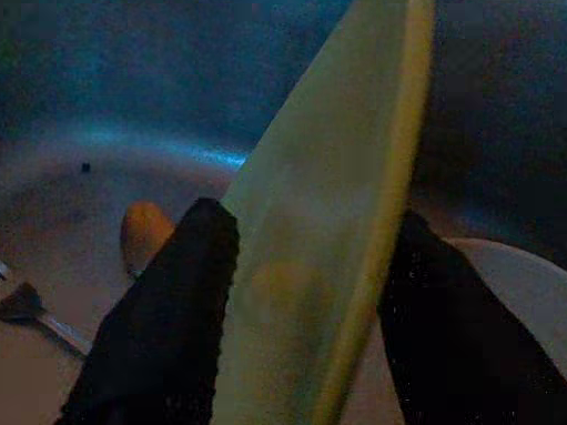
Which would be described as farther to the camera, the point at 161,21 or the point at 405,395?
the point at 161,21

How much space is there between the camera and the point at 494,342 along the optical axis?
0.214 ft

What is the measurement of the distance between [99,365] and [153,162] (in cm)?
28.6

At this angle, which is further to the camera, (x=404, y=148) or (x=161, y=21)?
(x=161, y=21)

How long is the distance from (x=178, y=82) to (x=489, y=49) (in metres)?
0.199

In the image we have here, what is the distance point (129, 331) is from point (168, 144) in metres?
0.285

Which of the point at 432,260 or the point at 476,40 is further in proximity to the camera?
the point at 476,40

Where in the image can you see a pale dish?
[536, 311]

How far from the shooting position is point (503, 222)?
309mm

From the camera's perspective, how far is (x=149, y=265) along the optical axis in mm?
77

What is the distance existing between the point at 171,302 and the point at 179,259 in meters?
0.010

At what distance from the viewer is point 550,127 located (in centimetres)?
25.6

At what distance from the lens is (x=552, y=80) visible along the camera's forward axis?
0.806 ft

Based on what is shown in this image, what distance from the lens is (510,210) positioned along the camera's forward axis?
30.1cm

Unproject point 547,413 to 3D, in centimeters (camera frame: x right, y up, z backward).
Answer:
(3.4, -2.6, -6.0)

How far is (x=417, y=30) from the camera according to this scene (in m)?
0.072

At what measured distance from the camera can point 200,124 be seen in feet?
1.065

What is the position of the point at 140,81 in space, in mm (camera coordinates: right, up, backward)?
(-102, 94, -308)
